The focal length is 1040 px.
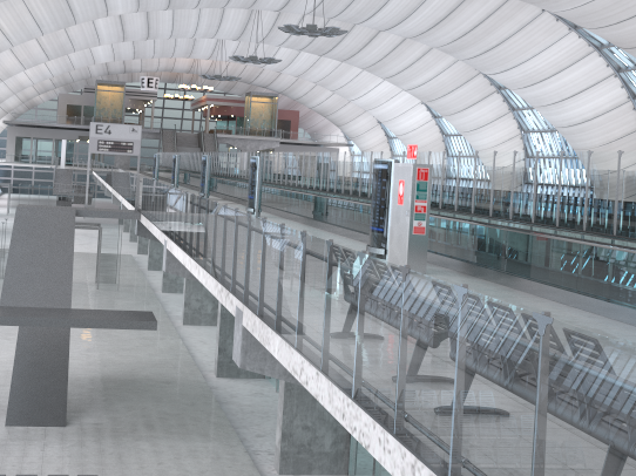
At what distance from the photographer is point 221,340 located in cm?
3261

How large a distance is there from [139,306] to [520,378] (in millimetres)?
42184

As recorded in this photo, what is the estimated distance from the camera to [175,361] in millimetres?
34198

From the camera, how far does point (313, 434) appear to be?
2311 cm

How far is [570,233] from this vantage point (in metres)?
17.2

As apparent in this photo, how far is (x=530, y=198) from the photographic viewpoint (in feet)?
63.3

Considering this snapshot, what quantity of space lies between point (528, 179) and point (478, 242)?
2.39 meters

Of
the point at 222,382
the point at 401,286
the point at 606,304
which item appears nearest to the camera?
the point at 401,286

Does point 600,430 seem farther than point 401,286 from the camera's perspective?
No

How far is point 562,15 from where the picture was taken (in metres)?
54.4

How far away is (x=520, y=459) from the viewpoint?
4.83 metres

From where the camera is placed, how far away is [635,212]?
15768 mm

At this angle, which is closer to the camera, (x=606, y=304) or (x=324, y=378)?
(x=324, y=378)

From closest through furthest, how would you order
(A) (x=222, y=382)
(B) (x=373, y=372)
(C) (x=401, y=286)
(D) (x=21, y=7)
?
(C) (x=401, y=286) → (B) (x=373, y=372) → (A) (x=222, y=382) → (D) (x=21, y=7)

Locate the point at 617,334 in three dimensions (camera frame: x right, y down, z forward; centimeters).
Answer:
(332, 107, 1181)

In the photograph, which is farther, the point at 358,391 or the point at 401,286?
the point at 358,391

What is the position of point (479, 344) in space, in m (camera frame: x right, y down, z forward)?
(0.81, 0.53, 5.34)

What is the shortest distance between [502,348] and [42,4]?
5888cm

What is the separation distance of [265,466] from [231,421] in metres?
3.92

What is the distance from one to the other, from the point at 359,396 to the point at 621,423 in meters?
3.51

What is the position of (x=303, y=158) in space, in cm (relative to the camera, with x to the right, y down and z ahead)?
(-54, -289, 3785)

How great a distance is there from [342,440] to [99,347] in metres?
14.8

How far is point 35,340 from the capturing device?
2869cm
